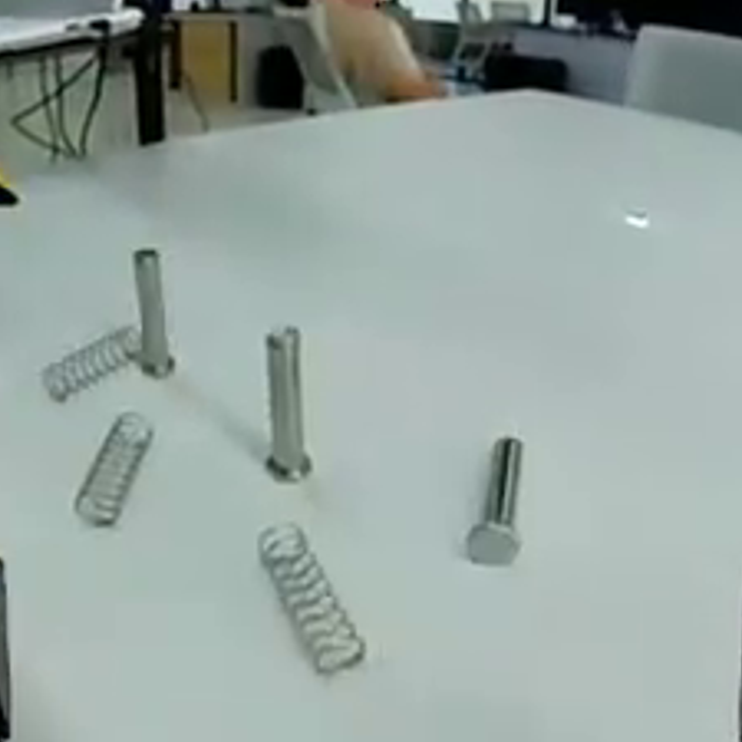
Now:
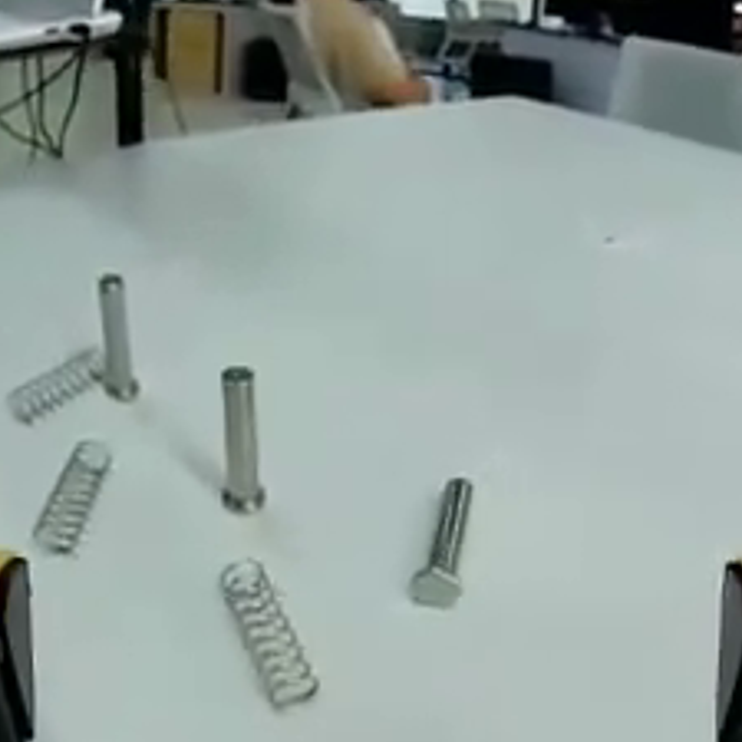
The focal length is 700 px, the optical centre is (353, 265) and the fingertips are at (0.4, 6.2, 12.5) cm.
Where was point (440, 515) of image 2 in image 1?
[492, 472]
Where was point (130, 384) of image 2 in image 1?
[166, 360]
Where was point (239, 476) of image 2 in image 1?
[283, 444]
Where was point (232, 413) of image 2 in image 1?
[276, 381]
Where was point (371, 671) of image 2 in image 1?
[421, 633]
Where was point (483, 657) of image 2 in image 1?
[535, 617]
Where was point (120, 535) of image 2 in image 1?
[160, 506]
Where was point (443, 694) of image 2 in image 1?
[501, 651]
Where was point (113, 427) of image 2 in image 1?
[152, 401]
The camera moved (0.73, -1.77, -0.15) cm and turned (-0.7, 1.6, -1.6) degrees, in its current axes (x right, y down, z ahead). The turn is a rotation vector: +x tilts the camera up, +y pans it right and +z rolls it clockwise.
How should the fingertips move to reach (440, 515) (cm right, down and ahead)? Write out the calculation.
Match in image 1: (492, 472)
Lens distortion: small
With the camera's turn undone = (492, 472) rotated by (0.7, -1.6, 1.6) degrees = (466, 465)
Shift in y = 465 − 515 = -50 px
Pixels from centre = 465 − 265 = 200 px
Depth = (focal length × move down − pixels from centre × move ahead) ÷ shift = (700 × (-1.77) − 200 × (-0.15)) ÷ (-50) = (-1239 − (-30)) ÷ (-50) = -1209 ÷ (-50) = 24.2 cm
Right of the camera ≈ 3.2 cm
Down from the camera ≈ 9.1 cm
Offset = (right, down, depth) − fingertips = (3.2, 9.1, 24.2) − (0.4, 6.2, 12.5) = (2.8, 2.9, 11.7) cm
Between the fingers? no
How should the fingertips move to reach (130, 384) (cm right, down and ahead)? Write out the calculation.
Match in image 1: (166, 360)
Lens distortion: small
With the camera's turn undone = (166, 360) rotated by (0.7, -1.6, 1.6) degrees = (143, 346)
Shift in y = 346 − 384 = -38 px
Pixels from centre = 346 − 265 = 81 px
Depth = (focal length × move down − pixels from centre × move ahead) ÷ shift = (700 × (-1.77) − 81 × (-0.15)) ÷ (-38) = (-1239 − (-12.15)) ÷ (-38) = -1226.85 ÷ (-38) = 32.3 cm
Right of the camera ≈ -10.8 cm
Down from the camera ≈ 5.8 cm
Offset = (right, down, depth) − fingertips = (-10.8, 5.8, 32.3) − (0.4, 6.2, 12.5) = (-11.2, -0.4, 19.8) cm
Between the fingers? no
